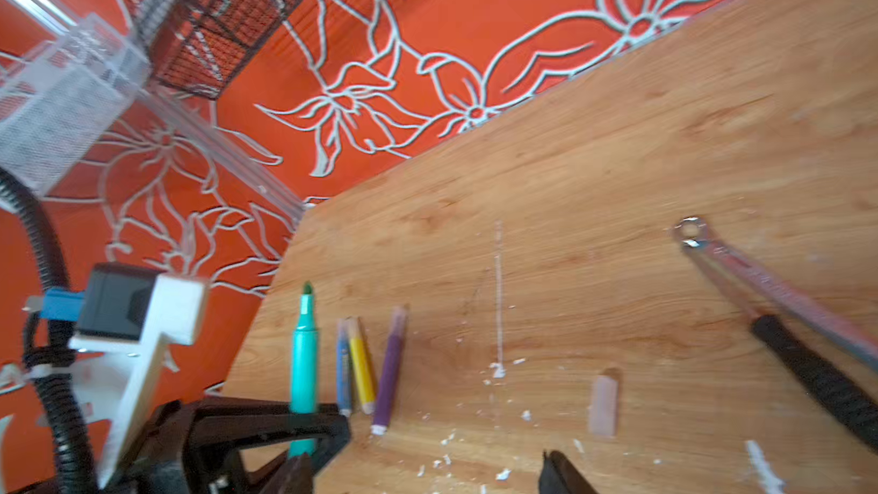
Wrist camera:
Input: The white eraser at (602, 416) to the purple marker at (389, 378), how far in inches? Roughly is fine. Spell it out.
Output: Eight inches.
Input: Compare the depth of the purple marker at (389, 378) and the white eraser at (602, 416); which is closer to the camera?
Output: The white eraser.
